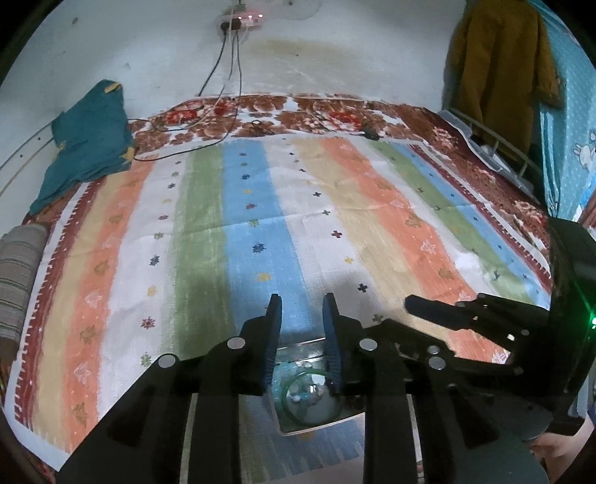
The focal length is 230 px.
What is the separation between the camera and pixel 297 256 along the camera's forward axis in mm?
378

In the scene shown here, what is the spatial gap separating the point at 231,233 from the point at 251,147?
36.5 centimetres

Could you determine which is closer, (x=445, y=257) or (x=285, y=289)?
(x=285, y=289)

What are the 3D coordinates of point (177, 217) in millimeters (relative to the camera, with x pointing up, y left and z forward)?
(57, 251, 412)

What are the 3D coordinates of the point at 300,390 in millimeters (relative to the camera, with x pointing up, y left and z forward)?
(-170, 2, 231)

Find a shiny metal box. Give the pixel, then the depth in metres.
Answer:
[299,348], 0.227 metres

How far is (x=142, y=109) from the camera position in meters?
0.700

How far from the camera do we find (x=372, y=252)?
397 mm

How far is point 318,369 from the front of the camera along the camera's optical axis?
0.252 m

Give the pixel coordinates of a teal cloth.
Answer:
(89,142)

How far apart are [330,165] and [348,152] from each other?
11.9cm

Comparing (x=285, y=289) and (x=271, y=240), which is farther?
(x=271, y=240)

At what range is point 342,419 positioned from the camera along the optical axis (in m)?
0.162

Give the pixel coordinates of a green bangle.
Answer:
(294, 384)

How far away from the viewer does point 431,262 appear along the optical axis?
39.8 centimetres

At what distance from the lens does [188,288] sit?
1.023 ft

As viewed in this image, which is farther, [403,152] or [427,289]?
[403,152]

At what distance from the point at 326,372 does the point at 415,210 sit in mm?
430

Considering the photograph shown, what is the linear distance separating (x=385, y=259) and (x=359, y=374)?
349mm

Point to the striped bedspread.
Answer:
[261, 223]

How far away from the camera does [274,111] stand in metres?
0.809

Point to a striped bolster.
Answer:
(19, 268)
